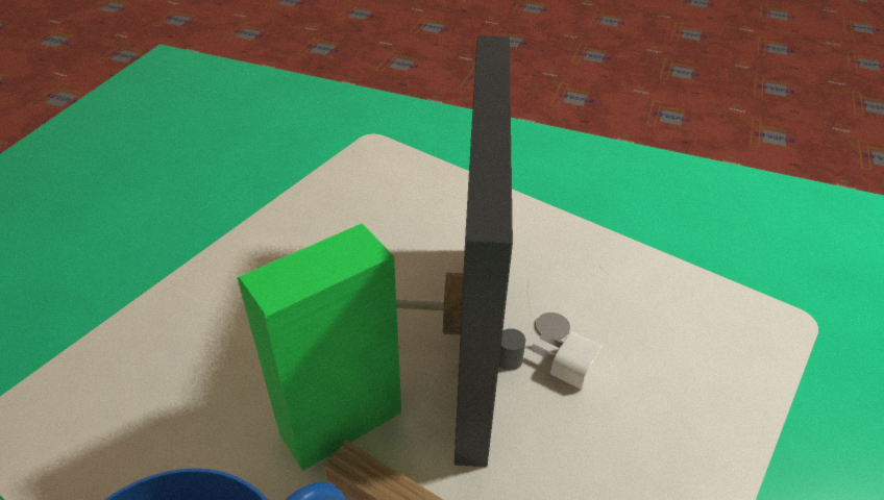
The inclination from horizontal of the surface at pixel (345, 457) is 0°.
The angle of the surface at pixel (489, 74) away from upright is 90°.
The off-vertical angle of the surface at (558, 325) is 90°.
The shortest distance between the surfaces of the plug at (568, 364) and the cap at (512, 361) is 6 millimetres.
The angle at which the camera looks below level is 43°.
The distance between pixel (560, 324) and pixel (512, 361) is 55 millimetres.
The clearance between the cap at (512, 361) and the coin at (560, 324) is 23 millimetres.
